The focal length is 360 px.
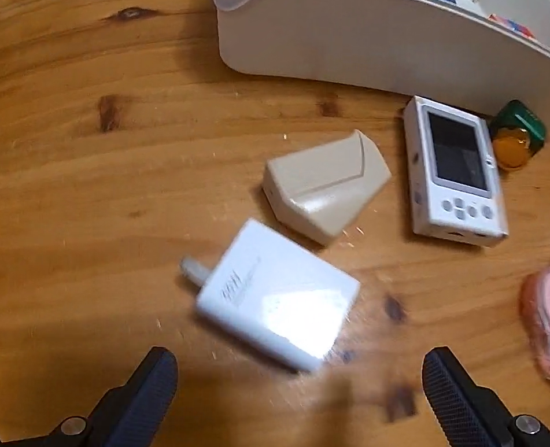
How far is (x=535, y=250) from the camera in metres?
0.192

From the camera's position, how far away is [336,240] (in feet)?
0.572

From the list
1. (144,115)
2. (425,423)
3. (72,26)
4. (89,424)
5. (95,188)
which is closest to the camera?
(89,424)

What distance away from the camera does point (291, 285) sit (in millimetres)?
136

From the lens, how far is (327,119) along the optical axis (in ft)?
0.671

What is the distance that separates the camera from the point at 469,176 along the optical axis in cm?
17.5

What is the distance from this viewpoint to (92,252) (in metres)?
0.156

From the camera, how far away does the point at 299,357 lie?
126mm

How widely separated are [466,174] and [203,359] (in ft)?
0.541

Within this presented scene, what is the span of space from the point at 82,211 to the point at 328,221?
12.3 cm

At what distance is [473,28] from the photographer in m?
0.153

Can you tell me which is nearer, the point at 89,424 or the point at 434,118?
the point at 89,424

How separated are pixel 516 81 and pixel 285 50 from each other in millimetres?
154

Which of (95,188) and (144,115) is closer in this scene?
(95,188)

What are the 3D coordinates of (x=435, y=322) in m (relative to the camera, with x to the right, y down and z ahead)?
(0.082, 0.050, 0.164)

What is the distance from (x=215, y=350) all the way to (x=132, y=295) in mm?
46

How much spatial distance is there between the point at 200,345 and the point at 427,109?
17.7cm

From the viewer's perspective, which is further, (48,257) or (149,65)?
(149,65)

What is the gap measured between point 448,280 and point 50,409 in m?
0.213

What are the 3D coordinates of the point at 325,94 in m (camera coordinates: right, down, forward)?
(0.031, -0.082, 0.212)

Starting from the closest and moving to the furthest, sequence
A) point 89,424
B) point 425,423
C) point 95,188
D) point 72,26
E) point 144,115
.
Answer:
point 89,424
point 425,423
point 95,188
point 144,115
point 72,26

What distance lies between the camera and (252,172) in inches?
7.23

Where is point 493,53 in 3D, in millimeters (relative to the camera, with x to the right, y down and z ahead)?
(128, -106, 167)
